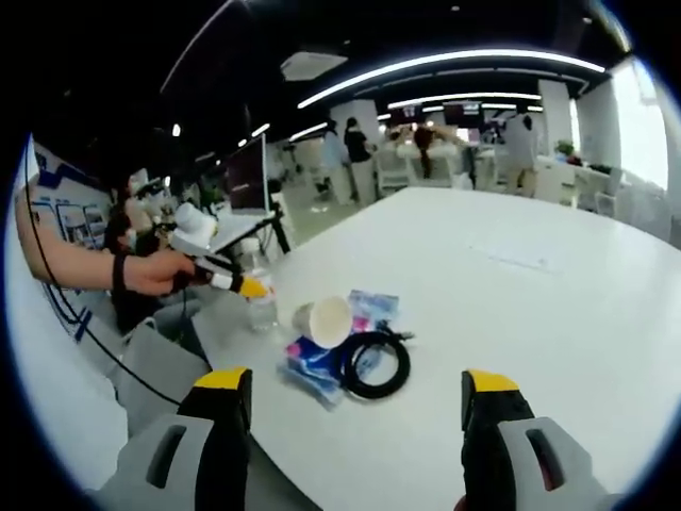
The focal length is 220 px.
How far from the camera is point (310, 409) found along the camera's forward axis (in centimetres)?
25.8

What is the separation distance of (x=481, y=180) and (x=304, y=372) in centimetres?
314.4

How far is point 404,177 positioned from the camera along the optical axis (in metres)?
2.71

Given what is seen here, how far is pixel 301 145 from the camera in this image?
4443 millimetres

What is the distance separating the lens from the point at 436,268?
0.47 meters

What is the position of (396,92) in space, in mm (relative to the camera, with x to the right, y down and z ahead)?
(996, -3730, 3696)

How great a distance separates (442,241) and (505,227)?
236 mm

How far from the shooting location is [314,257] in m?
0.65

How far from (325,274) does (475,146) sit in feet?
10.81

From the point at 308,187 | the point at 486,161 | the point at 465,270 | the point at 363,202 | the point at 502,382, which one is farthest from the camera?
the point at 308,187

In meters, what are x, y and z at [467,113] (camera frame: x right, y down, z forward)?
(1.674, -2.172, 2.333)

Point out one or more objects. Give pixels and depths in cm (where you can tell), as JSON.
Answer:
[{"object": "bottle", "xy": [262, 309], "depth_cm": 38.2}, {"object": "coiled black cable", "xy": [375, 364]}, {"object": "table", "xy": [554, 319]}]

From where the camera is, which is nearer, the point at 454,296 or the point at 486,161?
the point at 454,296

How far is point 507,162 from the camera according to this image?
2.13 m

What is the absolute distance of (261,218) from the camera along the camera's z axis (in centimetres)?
59.6

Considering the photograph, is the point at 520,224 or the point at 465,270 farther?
the point at 520,224

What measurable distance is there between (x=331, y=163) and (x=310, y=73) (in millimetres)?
1772

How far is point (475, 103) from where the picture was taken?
220.9 centimetres
